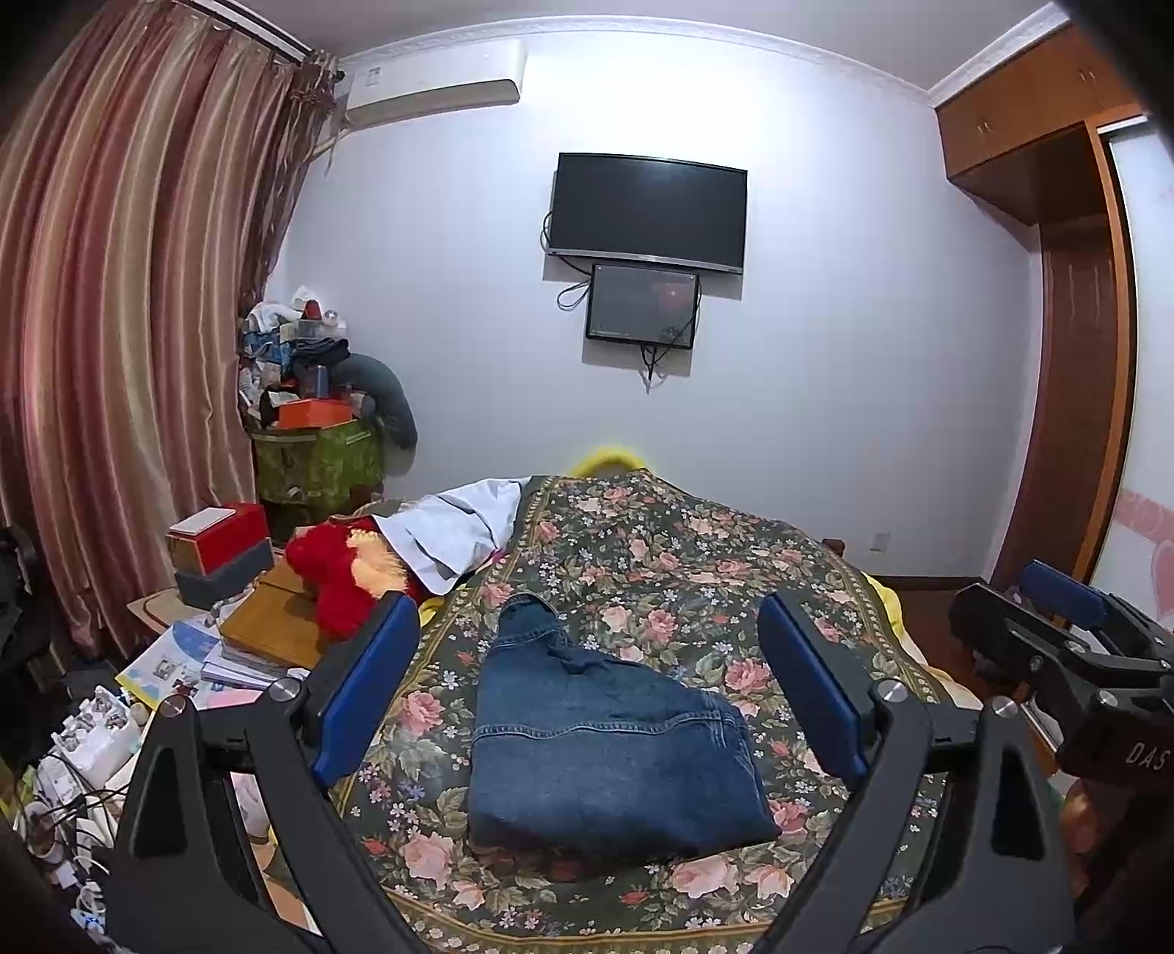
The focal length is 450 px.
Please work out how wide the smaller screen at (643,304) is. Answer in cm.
40 cm
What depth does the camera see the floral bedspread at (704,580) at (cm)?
74 cm
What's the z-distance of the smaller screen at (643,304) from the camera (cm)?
158 cm
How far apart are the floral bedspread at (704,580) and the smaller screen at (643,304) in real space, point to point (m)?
1.17 m
